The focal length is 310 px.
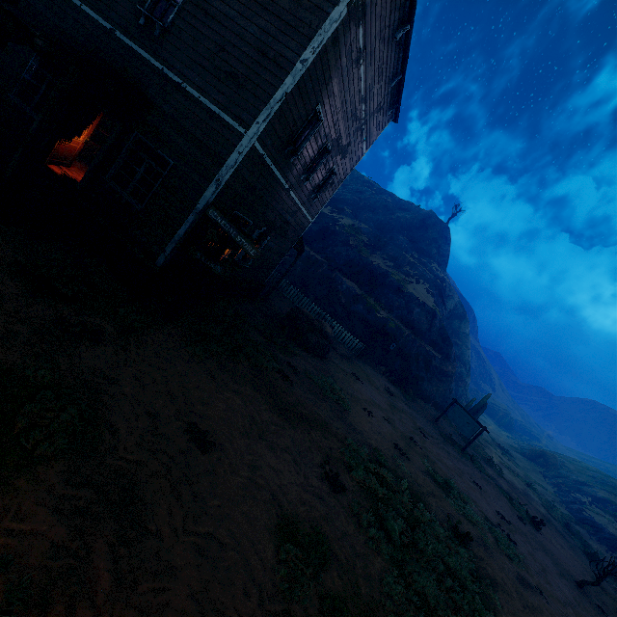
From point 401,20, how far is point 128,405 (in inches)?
494

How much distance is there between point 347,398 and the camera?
42.4ft

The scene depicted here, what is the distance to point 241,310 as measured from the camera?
42.9 feet

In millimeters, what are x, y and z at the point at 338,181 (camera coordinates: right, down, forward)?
(1428, -5962, 14508)

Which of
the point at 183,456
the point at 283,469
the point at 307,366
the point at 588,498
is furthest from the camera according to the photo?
the point at 588,498

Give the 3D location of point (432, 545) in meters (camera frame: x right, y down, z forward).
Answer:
(3.14, 5.99, 7.81)

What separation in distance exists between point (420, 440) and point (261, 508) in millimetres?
12404

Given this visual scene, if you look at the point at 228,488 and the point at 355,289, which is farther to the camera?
the point at 355,289

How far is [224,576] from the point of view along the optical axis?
3.93m

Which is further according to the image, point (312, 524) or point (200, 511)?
point (312, 524)

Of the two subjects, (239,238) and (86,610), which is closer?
(86,610)

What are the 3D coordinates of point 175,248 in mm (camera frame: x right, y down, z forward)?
(-3436, -1562, 7996)

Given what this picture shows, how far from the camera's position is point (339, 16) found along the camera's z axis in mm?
7027

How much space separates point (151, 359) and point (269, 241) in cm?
758

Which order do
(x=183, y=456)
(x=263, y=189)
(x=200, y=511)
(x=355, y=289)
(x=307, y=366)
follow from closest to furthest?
(x=200, y=511) → (x=183, y=456) → (x=263, y=189) → (x=307, y=366) → (x=355, y=289)

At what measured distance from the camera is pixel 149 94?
26.1ft

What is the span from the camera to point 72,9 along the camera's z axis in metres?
8.35

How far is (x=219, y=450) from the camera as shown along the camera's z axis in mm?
5672

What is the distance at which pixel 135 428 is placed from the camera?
16.0ft

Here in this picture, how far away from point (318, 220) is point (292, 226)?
2236 centimetres

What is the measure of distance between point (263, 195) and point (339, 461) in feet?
26.8

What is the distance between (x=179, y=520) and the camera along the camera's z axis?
412 centimetres

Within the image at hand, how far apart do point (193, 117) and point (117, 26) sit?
339 cm
